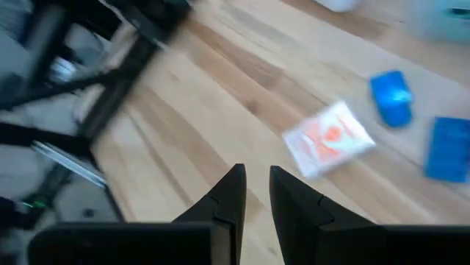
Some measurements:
Input: What's the distance from the claw tips to the blue block at (446, 165)?
[A] 90.2 cm [B] 46.6 cm [C] 12.4 cm [D] 24.1 cm
Output: [D] 24.1 cm
